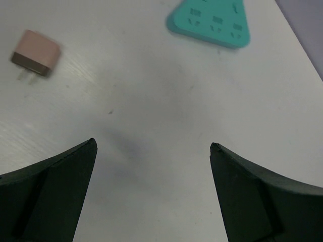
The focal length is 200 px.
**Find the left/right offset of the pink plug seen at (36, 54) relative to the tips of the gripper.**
14.7 cm left

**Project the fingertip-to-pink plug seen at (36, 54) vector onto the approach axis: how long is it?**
13.0 cm

